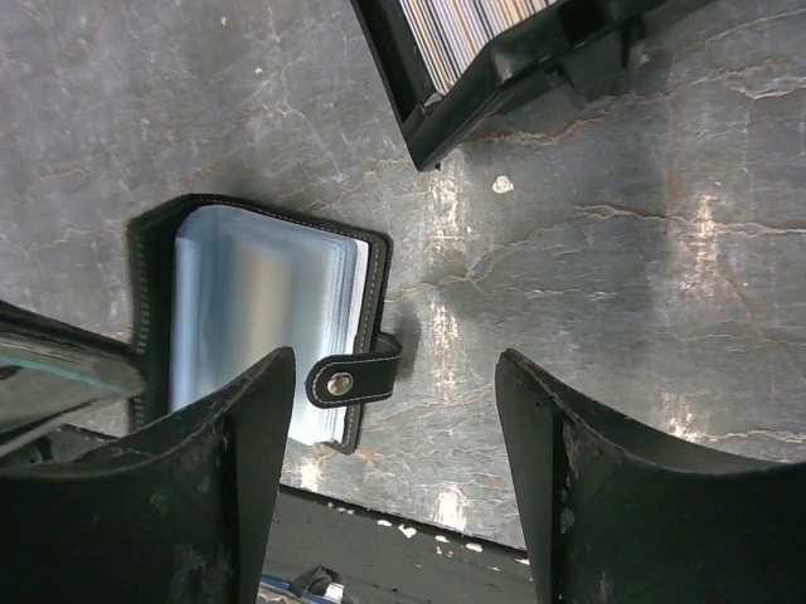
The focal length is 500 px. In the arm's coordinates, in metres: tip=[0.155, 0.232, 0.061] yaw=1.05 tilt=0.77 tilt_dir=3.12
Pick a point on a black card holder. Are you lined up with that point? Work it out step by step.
Black card holder: pixel (354, 380)
Spot straight below the gripper: (450, 320)
Offset right in the picture ≈ -0.028 m
Offset up in the picture ≈ -0.018 m
Picture right, in the arm's axes = (cos(yaw), sin(yaw)) = (cos(1.05), sin(1.05)) = (0.498, 0.867)
Picture up, in the arm's axes = (-sin(yaw), cos(yaw)) = (-0.867, 0.498)
Move = offset right × picture right + offset up × picture up = -0.028 × (0.498, 0.867) + (-0.018) × (-0.867, 0.498) = (0.002, -0.033) m
Goal = tip + move = (0.155, 0.232) + (0.002, -0.033) = (0.157, 0.199) m
Distance to move = √(0.002² + (-0.033)²) = 0.033 m
Lined up (within 0.02 m)? 0.033 ≥ 0.02, so no
